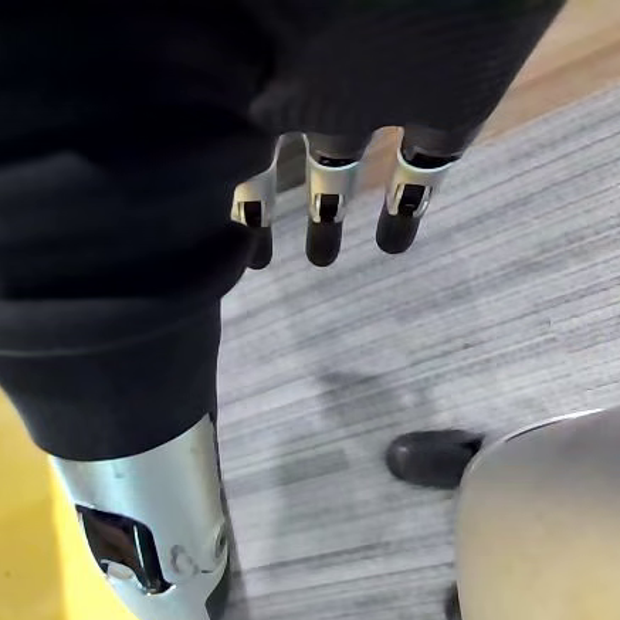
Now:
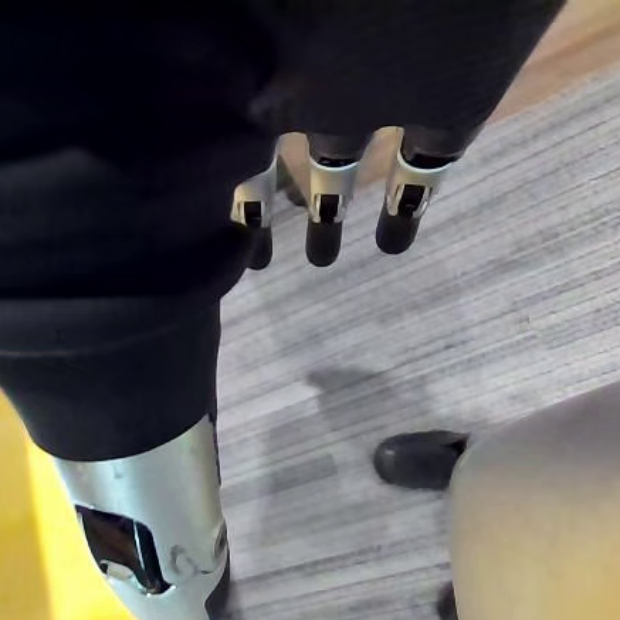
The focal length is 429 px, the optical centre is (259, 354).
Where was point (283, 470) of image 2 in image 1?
[294, 462]
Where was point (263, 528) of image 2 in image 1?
[272, 519]
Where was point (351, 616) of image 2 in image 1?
[356, 610]
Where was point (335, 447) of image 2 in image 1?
[348, 442]
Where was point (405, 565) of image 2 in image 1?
[413, 562]
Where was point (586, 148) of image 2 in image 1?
[616, 151]
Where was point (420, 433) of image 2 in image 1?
[434, 431]
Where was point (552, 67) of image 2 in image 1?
[585, 68]
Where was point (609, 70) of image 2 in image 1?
out of view
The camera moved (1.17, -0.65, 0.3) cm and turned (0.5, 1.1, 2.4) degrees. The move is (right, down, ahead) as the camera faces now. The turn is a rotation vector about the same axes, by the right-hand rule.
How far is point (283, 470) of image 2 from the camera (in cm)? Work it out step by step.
Match in image 1: (294, 462)
Lens distortion: small
With the camera's turn undone = (294, 462) rotated by (-0.5, -1.1, -2.4) degrees = (290, 464)
Disparity in x = 290 - 283 = 7 px, too small to triangulate
Estimated depth ≈ 62.6 cm
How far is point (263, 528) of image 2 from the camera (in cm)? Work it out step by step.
Match in image 1: (272, 519)
Lens distortion: small
With the camera's turn undone = (272, 519) rotated by (-0.5, -1.1, -2.4) degrees = (271, 523)
Disparity in x = 271 - 263 = 8 px, too small to triangulate
Estimated depth ≈ 62.2 cm
